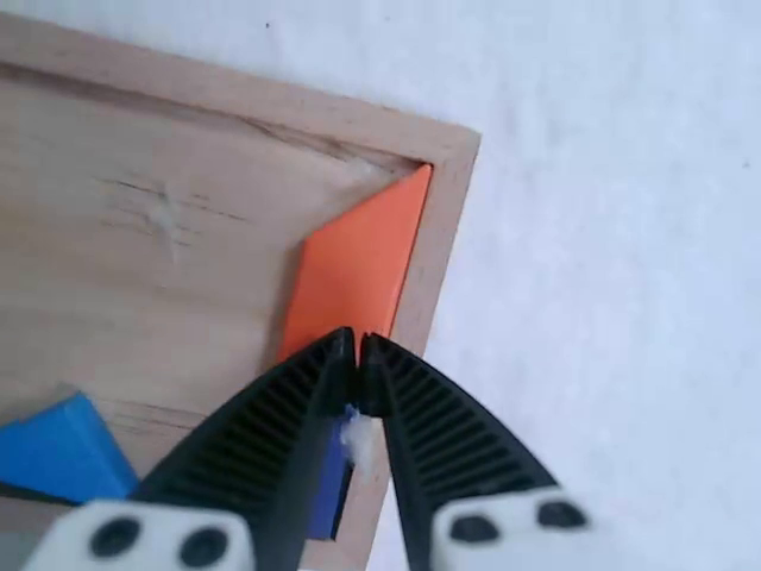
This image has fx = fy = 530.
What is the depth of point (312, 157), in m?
0.123
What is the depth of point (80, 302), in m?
0.124
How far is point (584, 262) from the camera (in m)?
0.135
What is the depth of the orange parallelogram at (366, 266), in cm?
12.1
